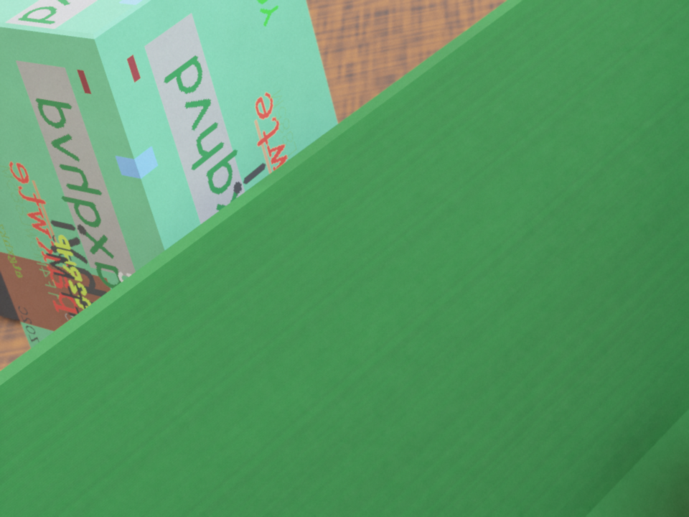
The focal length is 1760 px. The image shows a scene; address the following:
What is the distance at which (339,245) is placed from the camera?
427mm

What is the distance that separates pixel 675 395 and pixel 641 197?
7.5 cm

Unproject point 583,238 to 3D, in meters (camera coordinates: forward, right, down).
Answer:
(0.503, 0.069, -0.006)

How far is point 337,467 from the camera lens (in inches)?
17.51

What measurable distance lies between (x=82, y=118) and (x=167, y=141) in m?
0.020

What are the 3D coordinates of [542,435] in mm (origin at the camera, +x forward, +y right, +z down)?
(510, 57, 51)

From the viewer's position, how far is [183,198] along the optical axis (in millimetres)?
416

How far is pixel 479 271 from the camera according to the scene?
471 mm

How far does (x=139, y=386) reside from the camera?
0.388 m

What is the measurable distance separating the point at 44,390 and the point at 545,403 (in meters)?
0.184

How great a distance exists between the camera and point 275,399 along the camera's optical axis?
0.422m

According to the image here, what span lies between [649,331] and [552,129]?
3.56 inches

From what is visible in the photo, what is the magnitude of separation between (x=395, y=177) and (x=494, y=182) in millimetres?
41

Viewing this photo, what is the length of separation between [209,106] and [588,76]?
0.123 metres

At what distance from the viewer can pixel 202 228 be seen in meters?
0.396

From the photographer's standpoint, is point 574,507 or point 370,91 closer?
point 574,507

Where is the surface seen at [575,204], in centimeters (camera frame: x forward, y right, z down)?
(49.7, 6.6, -1.5)

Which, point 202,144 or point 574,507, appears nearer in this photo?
point 202,144

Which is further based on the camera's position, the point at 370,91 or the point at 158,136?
the point at 370,91

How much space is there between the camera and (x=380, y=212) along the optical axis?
43.5 cm

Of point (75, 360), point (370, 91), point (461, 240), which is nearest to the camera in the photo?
point (75, 360)

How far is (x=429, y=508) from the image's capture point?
1.565ft

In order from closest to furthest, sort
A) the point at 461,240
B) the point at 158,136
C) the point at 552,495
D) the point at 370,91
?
the point at 158,136 < the point at 461,240 < the point at 552,495 < the point at 370,91
